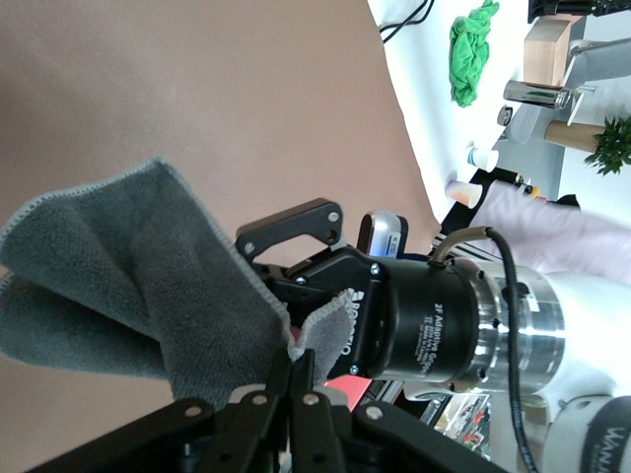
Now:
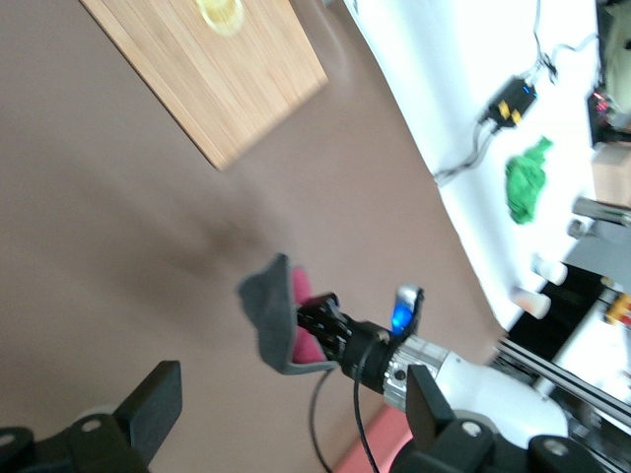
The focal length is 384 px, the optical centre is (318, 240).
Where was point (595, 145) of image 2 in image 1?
[532, 19]
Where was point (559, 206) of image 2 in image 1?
[497, 86]
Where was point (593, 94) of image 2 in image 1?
out of view
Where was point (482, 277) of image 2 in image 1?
[422, 165]
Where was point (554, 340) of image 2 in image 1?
hidden
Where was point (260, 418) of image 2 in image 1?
hidden
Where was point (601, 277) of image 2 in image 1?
[516, 174]
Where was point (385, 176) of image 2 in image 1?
[322, 18]
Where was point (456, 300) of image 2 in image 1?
[397, 190]
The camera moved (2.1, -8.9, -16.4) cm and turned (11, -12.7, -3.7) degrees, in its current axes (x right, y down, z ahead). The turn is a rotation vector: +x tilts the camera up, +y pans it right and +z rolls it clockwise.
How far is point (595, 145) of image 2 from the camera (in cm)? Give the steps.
Match in image 1: (532, 19)
Lens distortion: small
Corrected for the turn = (532, 19) rotated by (-11, 12.7, 3.7) degrees = (647, 99)
Parallax in x = 647 - 595 = 52 px
Pixels from centre = 647 - 318 = 329 px
Depth = (focal length * move right - pixels from centre * move ahead) / parallax = (384 * 2.1 - 329 * (-16.4)) / 52 = (806.4 - (-5395.6)) / 52 = 6202 / 52 = 119.3 cm
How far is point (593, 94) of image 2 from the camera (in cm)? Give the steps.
Match in image 1: out of view, so can't triangulate
Estimated depth: about 111.6 cm
